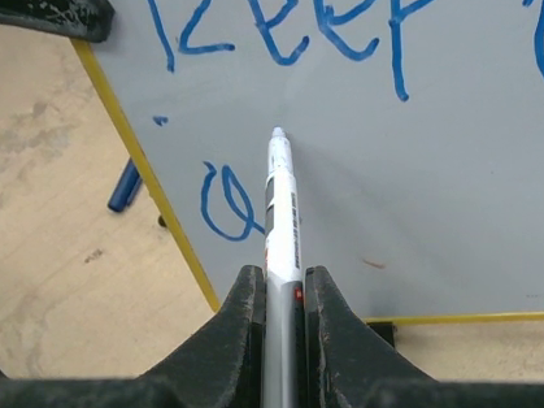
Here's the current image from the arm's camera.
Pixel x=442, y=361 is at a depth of 28.0 centimetres.
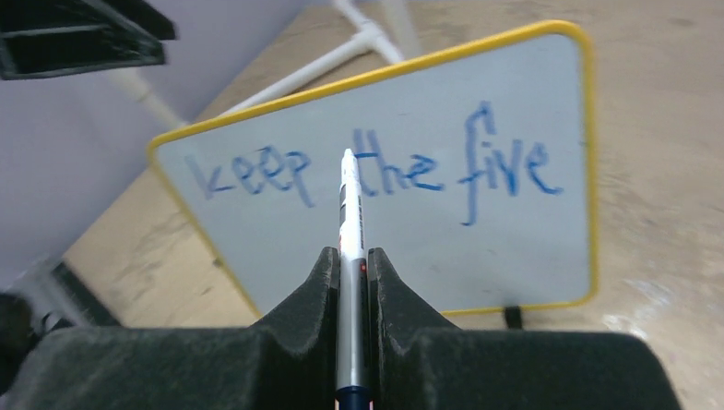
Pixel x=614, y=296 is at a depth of 31.3 centimetres.
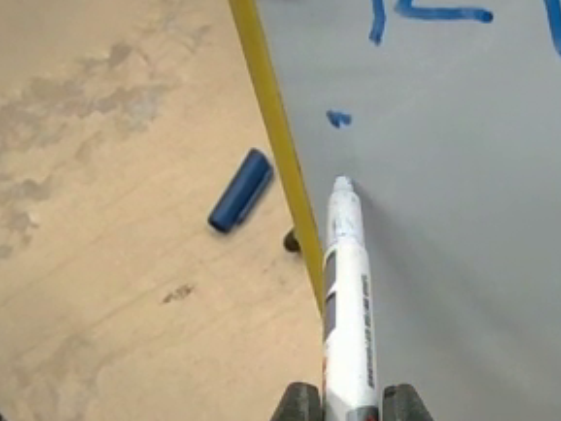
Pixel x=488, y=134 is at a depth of 18.9 centimetres.
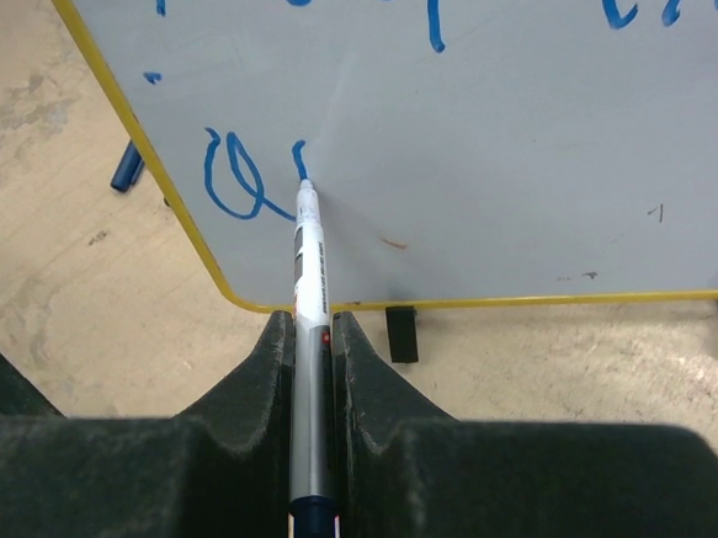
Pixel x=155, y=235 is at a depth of 32.6 centimetres.
